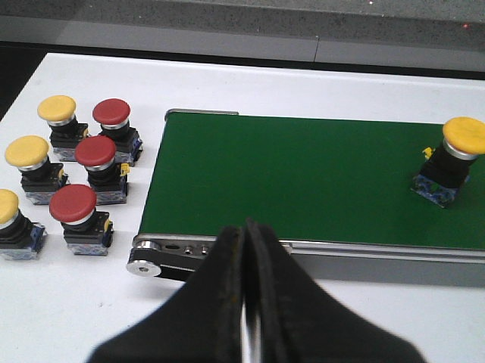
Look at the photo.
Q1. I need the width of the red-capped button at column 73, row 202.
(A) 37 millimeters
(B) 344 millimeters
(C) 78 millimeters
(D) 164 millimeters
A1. A

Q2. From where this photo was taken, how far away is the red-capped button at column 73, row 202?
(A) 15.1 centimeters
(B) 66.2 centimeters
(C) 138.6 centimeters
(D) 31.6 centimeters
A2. D

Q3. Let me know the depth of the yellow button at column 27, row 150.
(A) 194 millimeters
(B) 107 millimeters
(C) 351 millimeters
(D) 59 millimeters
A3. C

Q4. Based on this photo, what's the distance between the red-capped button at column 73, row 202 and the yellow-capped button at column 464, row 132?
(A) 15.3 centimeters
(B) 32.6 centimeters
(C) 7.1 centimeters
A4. B

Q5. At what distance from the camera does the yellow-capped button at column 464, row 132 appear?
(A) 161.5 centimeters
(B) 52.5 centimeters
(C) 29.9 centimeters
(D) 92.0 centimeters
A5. C

